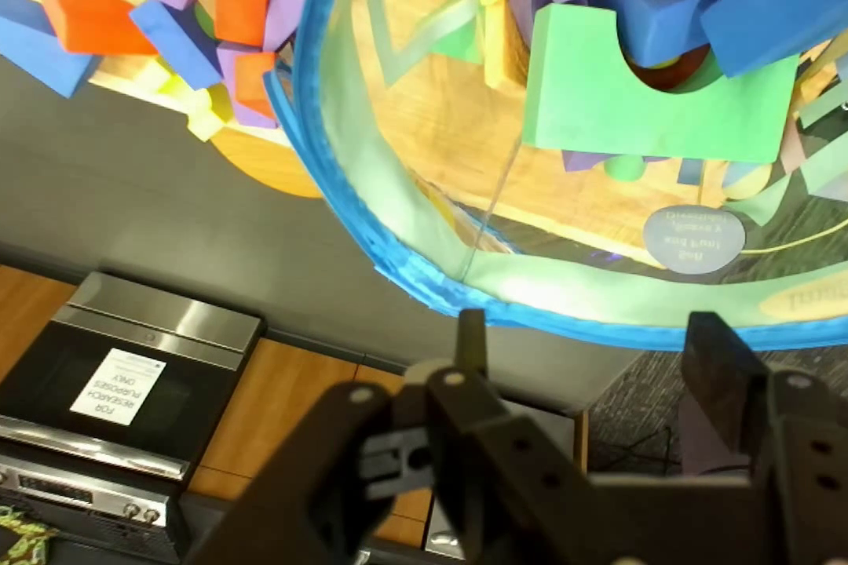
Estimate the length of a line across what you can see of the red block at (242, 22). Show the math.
Physical size ≈ 3.6 cm
Opposite edges: (214, 21), (264, 24)
Size in pixels = sqrt((264 - 214)^2 + (24 - 21)^2) = 50 px
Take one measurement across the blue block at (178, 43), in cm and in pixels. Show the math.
Physical size ≈ 4.1 cm
Opposite edges: (162, 57), (200, 26)
Size in pixels = sqrt((200 - 162)^2 + (57 - 26)^2) = 49 px
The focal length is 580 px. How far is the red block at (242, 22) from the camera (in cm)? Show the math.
Depth = focal length * physical size / size in pixels = 580 * 3.6 / 50 = 41.8 cm
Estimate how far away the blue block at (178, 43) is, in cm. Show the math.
Depth = focal length * physical size / size in pixels = 580 * 4.1 / 49 = 48.5 cm
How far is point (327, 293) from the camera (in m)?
2.282
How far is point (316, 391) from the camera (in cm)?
233.7
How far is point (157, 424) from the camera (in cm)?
202.9
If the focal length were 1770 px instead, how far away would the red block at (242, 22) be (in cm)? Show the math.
Depth = focal length * physical size / size in pixels = 1770 * 3.6 / 50 = 127.4 cm
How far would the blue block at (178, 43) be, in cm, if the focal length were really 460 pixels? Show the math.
Depth = focal length * physical size / size in pixels = 460 * 4.1 / 49 = 38.5 cm
